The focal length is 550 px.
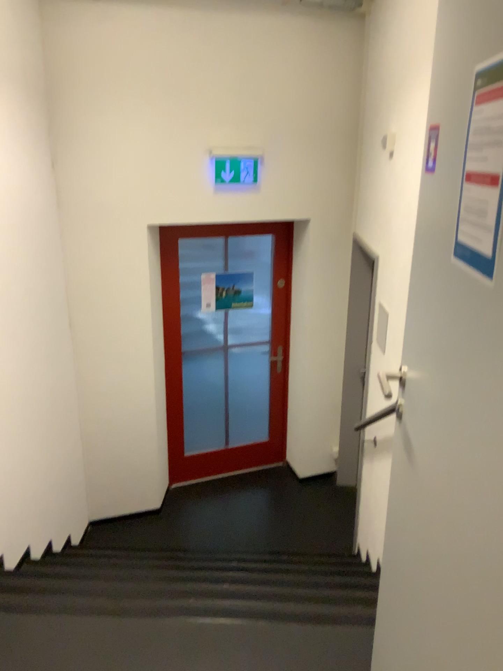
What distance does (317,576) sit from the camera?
8.16 ft

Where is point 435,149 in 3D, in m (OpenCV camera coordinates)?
(0.36, -0.34, 1.06)

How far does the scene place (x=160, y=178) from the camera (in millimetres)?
3432

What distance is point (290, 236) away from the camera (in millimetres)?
4152

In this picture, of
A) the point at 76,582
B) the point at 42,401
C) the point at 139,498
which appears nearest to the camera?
the point at 76,582

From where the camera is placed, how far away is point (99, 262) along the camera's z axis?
344 cm

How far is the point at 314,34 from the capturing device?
3510 millimetres

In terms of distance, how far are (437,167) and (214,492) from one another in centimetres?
372

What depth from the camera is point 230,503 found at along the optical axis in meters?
4.21

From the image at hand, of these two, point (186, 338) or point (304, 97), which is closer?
point (304, 97)

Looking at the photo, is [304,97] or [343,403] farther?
[343,403]

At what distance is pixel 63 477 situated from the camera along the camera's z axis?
11.1ft

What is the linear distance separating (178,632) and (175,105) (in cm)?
280

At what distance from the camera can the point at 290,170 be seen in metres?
3.72

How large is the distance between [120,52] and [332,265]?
1.97m

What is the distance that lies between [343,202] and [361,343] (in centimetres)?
118

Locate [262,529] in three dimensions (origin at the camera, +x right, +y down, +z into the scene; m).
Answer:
(0.08, 1.42, 3.90)

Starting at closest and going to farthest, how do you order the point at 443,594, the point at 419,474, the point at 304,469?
the point at 443,594 → the point at 419,474 → the point at 304,469

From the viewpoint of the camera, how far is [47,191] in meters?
3.09

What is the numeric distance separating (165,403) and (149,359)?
57cm

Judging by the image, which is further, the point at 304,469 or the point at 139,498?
the point at 304,469

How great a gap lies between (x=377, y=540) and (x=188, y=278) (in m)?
2.21

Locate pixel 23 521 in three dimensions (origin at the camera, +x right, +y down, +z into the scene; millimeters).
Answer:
(-1160, 989, 2816)
